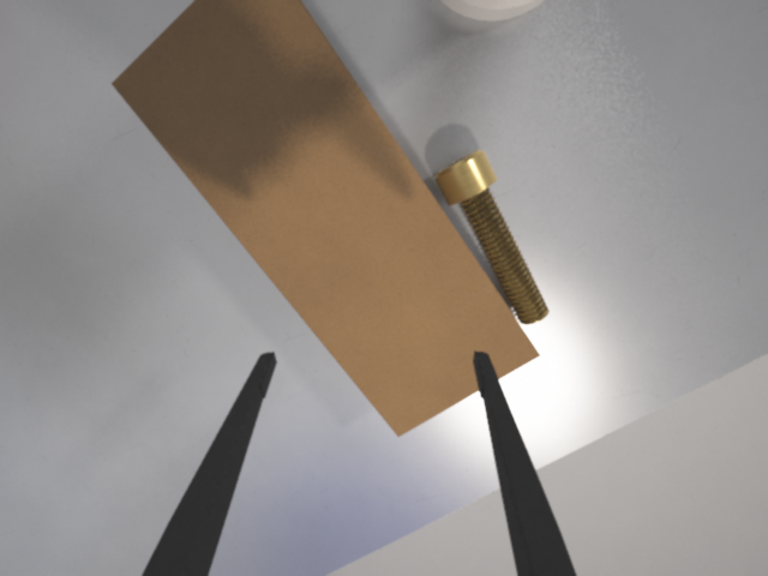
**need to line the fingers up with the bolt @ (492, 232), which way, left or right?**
Right.

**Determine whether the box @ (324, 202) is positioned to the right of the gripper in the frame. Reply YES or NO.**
NO.

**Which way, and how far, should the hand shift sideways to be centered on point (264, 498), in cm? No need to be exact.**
Left 10 cm.

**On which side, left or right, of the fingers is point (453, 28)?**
Right.

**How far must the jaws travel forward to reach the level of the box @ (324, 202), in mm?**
90 mm.

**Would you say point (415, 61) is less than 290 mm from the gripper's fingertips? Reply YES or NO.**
YES.

